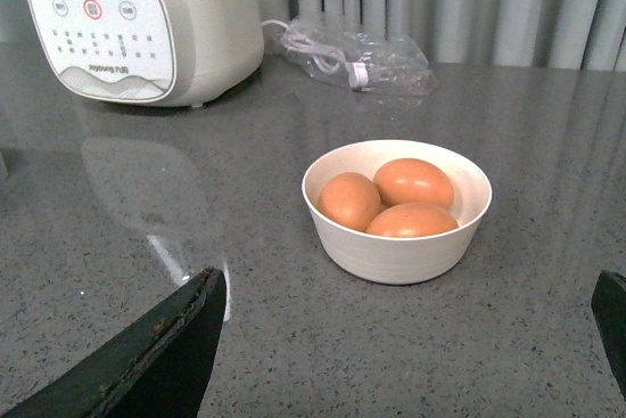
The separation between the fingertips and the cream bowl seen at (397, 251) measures fourteen centimetres.
